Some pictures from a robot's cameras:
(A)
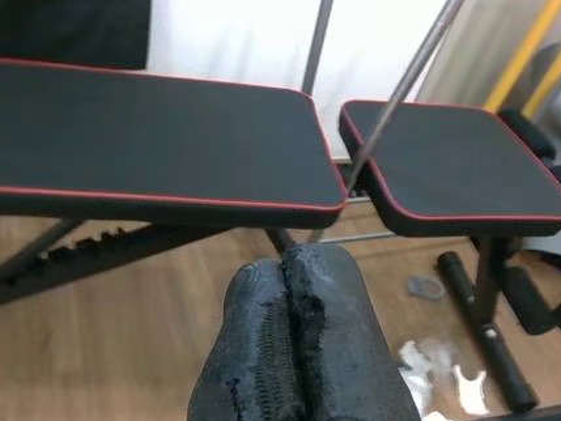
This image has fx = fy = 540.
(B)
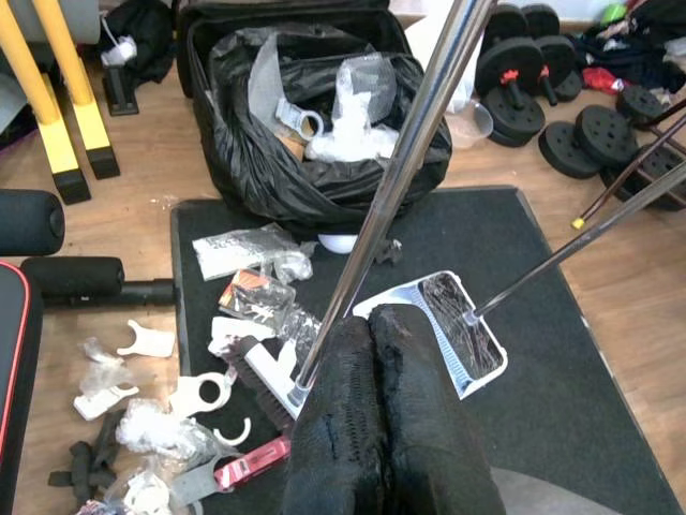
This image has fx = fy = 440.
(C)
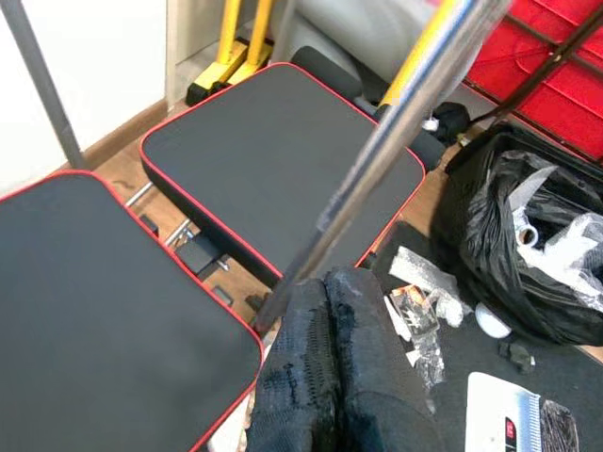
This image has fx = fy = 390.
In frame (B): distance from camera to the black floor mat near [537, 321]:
976 mm.
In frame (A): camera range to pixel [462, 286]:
1174 mm.
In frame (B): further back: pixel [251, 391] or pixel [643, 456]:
Pixel [643, 456].
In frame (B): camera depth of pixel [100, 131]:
885 mm.
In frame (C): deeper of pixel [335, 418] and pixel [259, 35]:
Pixel [259, 35].
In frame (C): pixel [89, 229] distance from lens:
335 mm.
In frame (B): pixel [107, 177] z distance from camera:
894 mm.
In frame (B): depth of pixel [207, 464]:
680 mm.
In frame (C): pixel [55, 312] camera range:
292 mm.
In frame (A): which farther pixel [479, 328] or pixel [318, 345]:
Pixel [479, 328].
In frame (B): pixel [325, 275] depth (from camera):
901 mm.
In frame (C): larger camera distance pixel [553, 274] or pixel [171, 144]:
Pixel [553, 274].
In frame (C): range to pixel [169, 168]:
406 mm.
